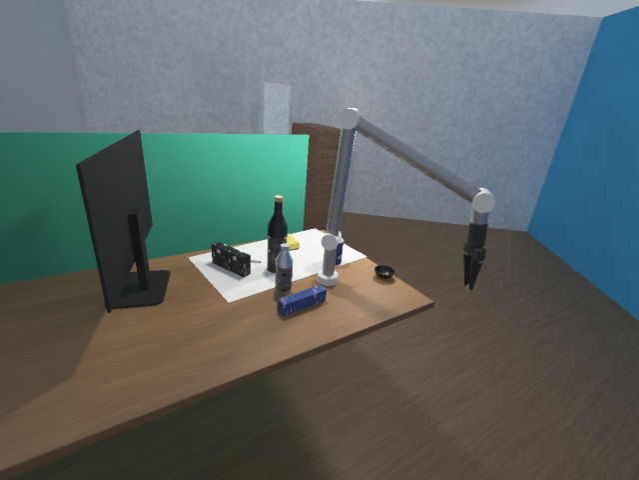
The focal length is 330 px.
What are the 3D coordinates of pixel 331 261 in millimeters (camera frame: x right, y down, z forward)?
(46, 79, 1230)

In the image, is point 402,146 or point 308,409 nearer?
point 402,146

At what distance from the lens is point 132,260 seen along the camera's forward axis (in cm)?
104.3

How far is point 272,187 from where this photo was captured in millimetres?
1767

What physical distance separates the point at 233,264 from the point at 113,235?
0.461m

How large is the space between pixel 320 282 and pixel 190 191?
0.774 meters

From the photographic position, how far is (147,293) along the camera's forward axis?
3.623ft

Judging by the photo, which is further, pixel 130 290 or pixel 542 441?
pixel 542 441

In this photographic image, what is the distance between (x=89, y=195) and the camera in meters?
0.728

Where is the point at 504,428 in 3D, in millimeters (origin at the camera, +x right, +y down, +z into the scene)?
(963, 978, 1727)

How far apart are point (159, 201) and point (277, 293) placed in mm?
738

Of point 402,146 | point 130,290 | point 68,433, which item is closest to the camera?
point 68,433

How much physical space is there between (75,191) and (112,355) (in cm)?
78.3

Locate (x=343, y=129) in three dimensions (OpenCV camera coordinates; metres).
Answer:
(0.077, -0.346, 1.042)

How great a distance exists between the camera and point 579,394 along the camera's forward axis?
1.978m

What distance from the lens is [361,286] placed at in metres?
1.273

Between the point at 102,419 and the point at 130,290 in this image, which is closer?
the point at 102,419

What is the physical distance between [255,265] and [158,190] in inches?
22.24

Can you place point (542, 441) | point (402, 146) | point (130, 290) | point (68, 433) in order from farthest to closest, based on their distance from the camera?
1. point (542, 441)
2. point (130, 290)
3. point (402, 146)
4. point (68, 433)

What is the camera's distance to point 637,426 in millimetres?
1803

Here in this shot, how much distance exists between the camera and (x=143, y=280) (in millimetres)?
1104

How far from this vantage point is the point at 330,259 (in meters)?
1.225

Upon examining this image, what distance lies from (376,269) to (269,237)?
46.2 centimetres
